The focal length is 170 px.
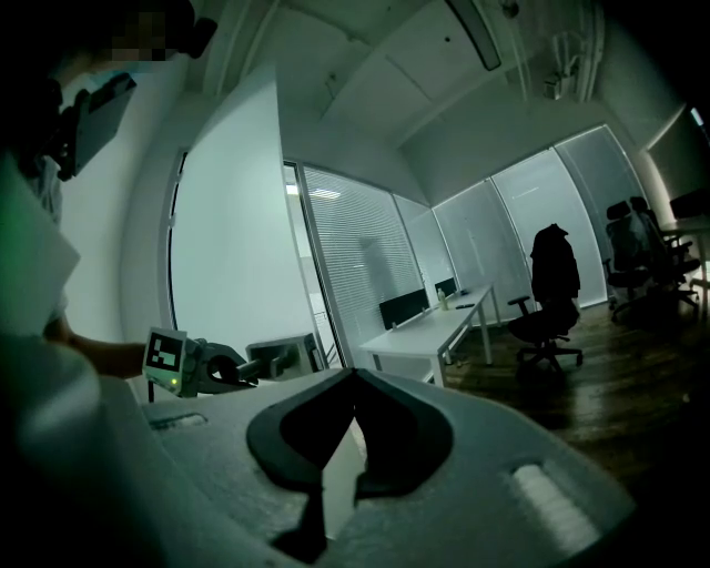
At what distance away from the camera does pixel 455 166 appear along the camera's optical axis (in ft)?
7.05

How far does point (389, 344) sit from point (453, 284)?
191.6 centimetres

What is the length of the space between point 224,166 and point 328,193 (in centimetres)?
83.7

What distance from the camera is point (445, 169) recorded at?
2.27m

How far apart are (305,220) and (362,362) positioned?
1.10m

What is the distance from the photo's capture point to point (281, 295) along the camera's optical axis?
0.92m

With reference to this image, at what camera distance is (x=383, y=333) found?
4.366 ft

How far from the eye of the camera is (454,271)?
2.60 m

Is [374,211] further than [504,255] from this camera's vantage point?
No

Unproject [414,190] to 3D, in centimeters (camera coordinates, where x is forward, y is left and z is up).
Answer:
(242.5, -94.4, 153.8)

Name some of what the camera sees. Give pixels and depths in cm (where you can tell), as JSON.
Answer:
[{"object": "white desk", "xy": [444, 321], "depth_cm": 112.2}, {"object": "jacket", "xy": [553, 300]}]

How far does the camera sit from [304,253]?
3.524ft

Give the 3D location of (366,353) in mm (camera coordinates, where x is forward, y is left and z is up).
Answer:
(1133, -73, -490)

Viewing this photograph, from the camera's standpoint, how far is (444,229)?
2601 millimetres

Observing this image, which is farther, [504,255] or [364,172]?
[504,255]

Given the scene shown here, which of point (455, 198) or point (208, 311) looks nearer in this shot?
point (208, 311)

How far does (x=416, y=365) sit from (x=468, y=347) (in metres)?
1.05

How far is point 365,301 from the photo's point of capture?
130.6cm
